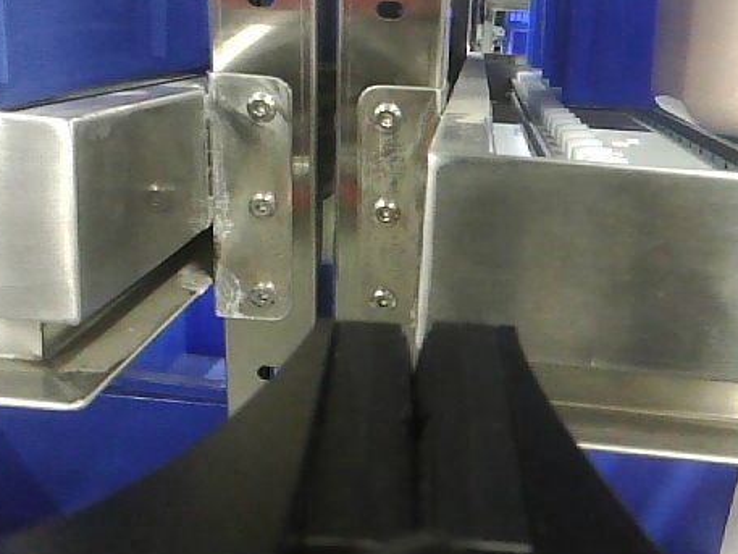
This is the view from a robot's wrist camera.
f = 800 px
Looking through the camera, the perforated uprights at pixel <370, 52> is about 34.2 centimetres away.
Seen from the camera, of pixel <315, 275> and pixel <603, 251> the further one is pixel <315, 275>.
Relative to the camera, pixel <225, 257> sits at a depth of 39.8 centimetres.
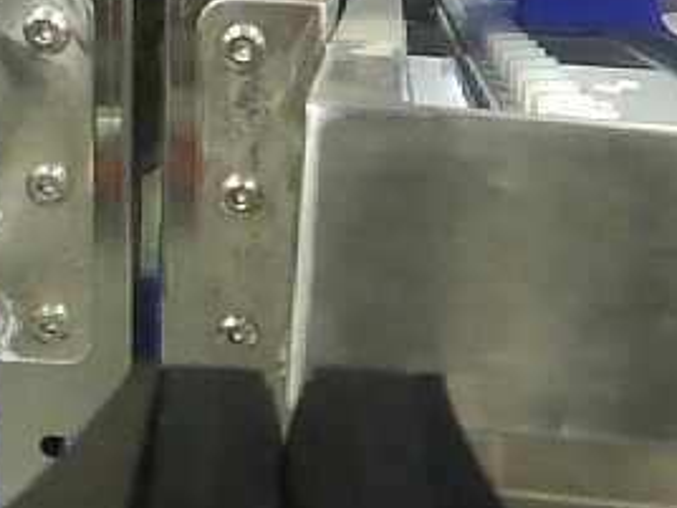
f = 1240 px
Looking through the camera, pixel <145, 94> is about 36.6 centimetres away.
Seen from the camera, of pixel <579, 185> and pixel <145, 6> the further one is pixel <145, 6>.
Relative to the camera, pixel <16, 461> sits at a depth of 42.3 centimetres.
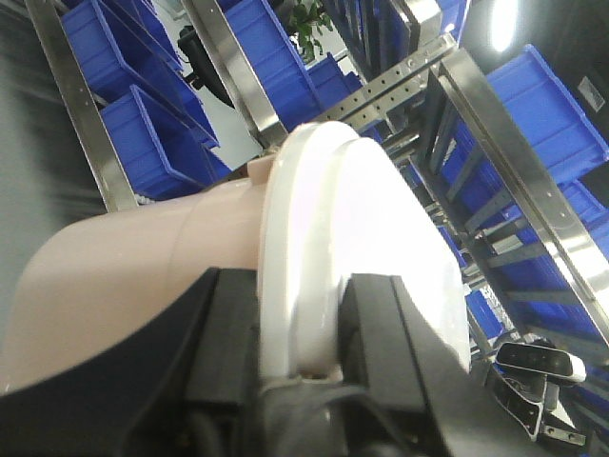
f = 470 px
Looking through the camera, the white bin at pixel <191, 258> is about 14.7 centimetres away.
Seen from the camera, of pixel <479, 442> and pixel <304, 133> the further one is pixel <304, 133>.
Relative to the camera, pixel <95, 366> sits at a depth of 7.3 centimetres.
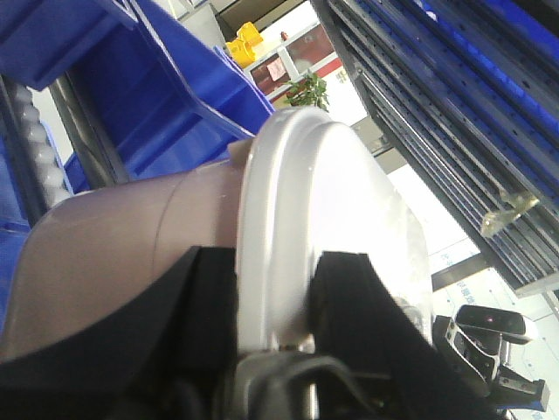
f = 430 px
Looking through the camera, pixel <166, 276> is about 9.7 centimetres away.
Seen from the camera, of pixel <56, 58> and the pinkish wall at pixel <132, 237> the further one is pixel <56, 58>.
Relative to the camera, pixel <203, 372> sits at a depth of 7.7 centimetres.
